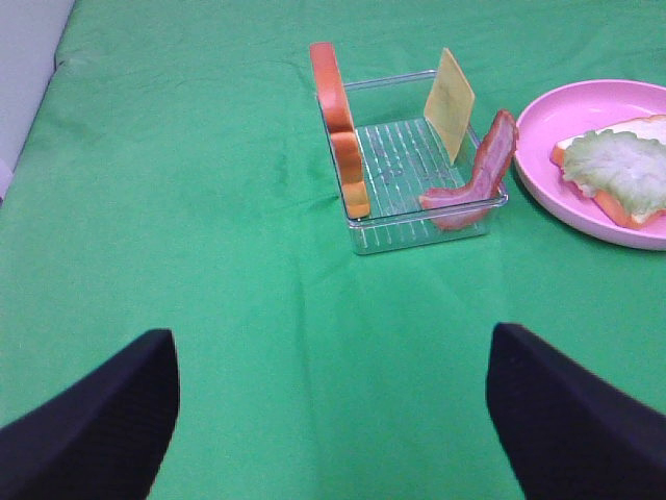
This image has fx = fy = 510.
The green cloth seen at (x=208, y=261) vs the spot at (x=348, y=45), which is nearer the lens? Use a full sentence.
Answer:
Out of the green cloth seen at (x=208, y=261) and the spot at (x=348, y=45), closest to the camera is the green cloth seen at (x=208, y=261).
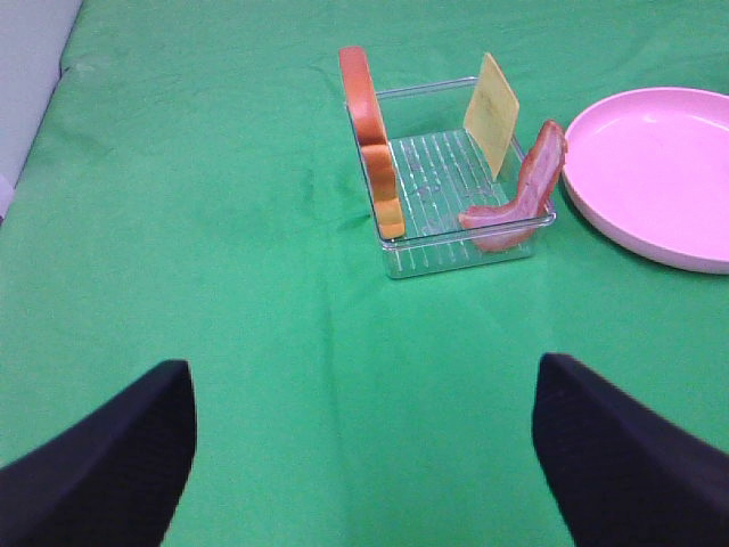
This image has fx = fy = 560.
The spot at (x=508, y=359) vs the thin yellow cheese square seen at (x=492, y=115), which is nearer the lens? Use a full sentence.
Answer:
Out of the spot at (x=508, y=359) and the thin yellow cheese square seen at (x=492, y=115), closest to the camera is the spot at (x=508, y=359).
